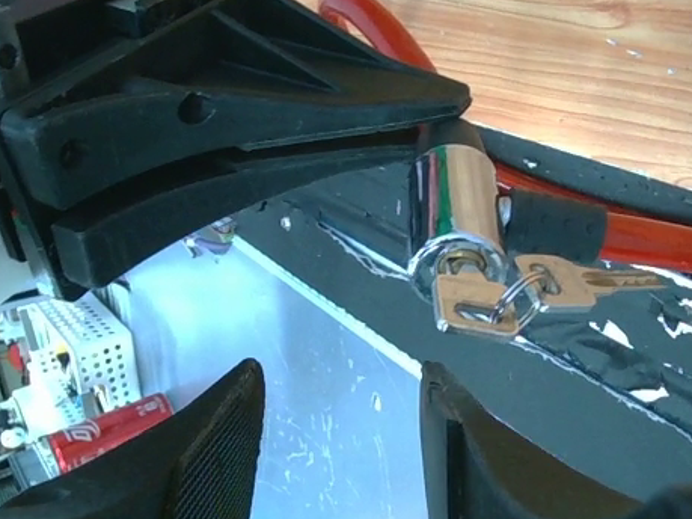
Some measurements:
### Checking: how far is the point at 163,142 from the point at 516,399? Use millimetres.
roughly 234 millimetres

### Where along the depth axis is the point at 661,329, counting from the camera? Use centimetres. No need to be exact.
26 centimetres.

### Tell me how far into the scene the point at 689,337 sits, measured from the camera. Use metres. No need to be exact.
About 0.25 metres.

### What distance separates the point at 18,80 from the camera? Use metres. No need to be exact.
About 0.16 metres from the camera.

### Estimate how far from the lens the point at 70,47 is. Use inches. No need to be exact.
About 7 inches.

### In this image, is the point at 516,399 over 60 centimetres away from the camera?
Nope.

